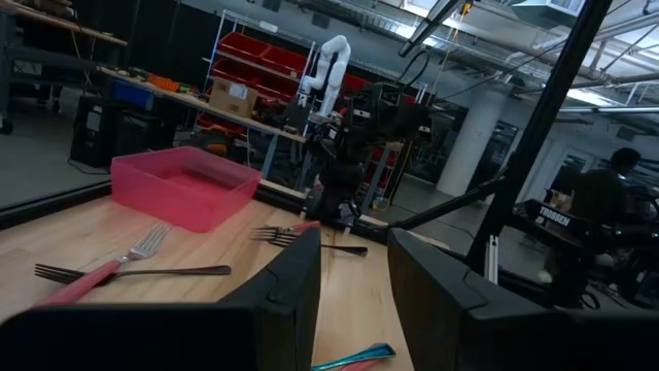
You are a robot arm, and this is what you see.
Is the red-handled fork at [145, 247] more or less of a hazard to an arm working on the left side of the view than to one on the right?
More
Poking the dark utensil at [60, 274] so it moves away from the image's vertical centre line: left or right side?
Right
